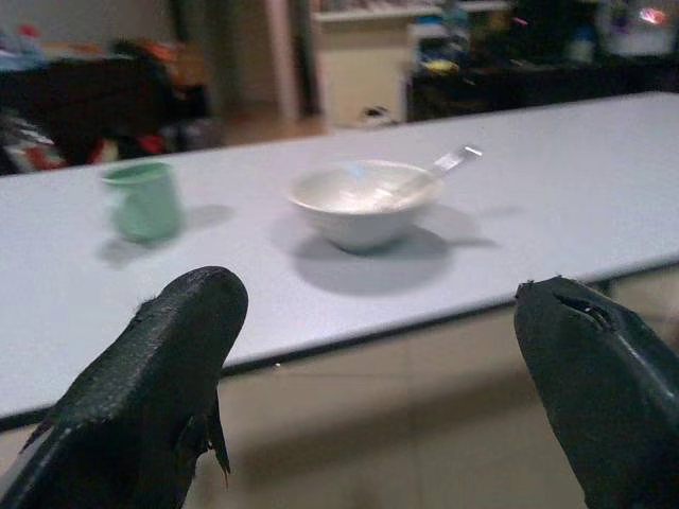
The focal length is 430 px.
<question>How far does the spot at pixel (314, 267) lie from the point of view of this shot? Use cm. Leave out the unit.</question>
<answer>42</answer>
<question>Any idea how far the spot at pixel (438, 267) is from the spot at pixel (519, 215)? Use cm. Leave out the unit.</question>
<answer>15</answer>
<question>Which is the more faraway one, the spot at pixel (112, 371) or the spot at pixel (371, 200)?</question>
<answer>spot at pixel (371, 200)</answer>
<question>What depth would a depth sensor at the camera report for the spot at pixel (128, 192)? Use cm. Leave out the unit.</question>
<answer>44</answer>
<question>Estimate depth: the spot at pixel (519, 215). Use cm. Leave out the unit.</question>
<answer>49</answer>
